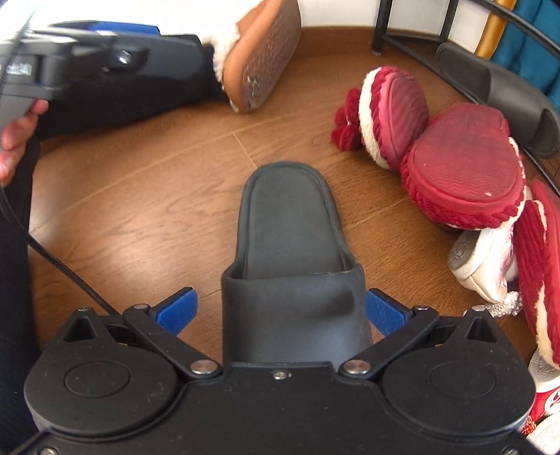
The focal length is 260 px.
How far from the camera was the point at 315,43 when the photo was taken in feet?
1.476

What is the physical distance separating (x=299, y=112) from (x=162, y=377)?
36.2 cm

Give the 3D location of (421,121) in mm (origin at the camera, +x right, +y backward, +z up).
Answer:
(155, -240, 120)

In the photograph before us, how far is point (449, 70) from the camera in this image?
35.6 cm

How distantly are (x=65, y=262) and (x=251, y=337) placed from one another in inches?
9.34

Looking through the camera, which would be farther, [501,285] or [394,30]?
[394,30]

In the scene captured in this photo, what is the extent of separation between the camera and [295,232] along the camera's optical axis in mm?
232

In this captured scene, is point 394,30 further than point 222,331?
Yes

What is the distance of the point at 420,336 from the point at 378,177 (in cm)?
25.3

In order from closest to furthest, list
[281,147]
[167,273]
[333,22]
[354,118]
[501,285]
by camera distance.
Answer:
1. [501,285]
2. [167,273]
3. [354,118]
4. [281,147]
5. [333,22]

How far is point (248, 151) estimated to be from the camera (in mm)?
304

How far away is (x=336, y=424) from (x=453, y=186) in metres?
0.189

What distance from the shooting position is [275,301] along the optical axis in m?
0.185

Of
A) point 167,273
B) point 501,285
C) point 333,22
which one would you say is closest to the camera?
point 501,285

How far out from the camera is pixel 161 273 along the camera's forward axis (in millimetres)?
229

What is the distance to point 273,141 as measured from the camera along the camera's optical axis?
313 millimetres

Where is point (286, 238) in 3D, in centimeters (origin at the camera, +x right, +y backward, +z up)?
(0.4, -22.9, -0.7)

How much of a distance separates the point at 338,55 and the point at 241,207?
1.453 feet

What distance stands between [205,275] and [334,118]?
0.255 m

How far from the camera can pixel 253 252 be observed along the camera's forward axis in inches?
8.77

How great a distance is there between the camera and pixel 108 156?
0.304 meters

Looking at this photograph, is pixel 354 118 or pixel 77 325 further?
pixel 354 118

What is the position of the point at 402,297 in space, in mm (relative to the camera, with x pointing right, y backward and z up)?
(115, -223, -63)
